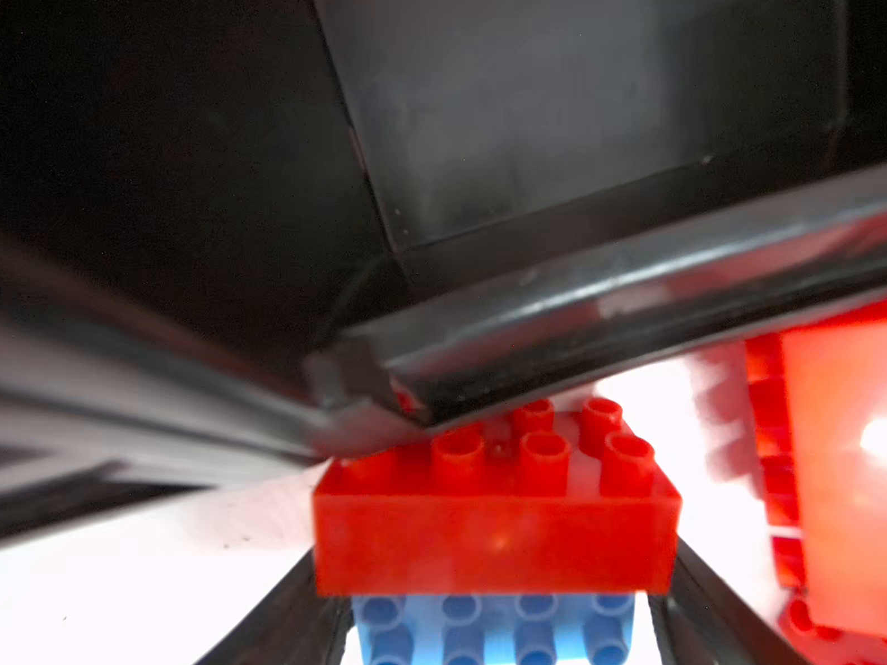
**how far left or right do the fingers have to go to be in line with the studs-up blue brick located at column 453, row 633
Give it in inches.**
Left 0.4 inches.

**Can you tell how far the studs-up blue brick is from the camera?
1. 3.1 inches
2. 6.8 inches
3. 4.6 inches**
1. 3.1 inches

